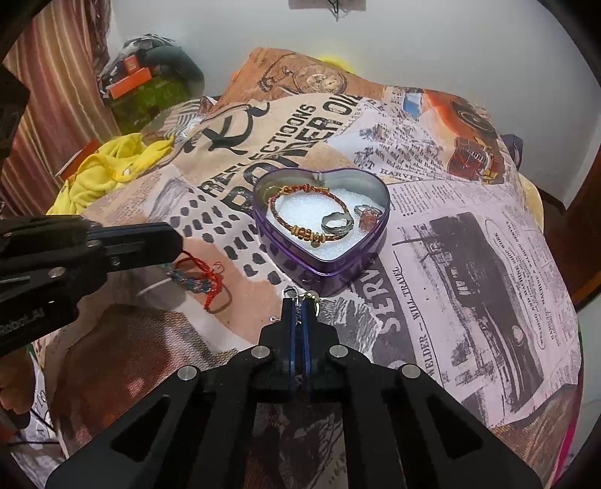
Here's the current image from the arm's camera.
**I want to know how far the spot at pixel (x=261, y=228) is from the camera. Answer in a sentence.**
The depth of the spot at pixel (x=261, y=228) is 15.6 cm.

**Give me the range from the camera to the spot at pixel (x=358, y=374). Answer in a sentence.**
Seen from the camera, the spot at pixel (x=358, y=374) lies at a depth of 6.6 cm.

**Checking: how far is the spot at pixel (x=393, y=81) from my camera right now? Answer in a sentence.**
Seen from the camera, the spot at pixel (x=393, y=81) lies at a depth of 94.8 cm.

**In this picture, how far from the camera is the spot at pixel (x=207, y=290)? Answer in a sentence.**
The distance between the lens and the spot at pixel (x=207, y=290) is 13.3 cm.

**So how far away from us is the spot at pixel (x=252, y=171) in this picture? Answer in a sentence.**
The distance between the camera and the spot at pixel (x=252, y=171) comes out to 20.4 cm.

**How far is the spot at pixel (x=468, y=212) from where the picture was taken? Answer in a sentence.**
The z-distance from the camera to the spot at pixel (x=468, y=212) is 17.2 cm.

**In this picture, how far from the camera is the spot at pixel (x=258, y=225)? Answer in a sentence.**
From the viewpoint of this photo, the spot at pixel (x=258, y=225) is 15.8 cm away.

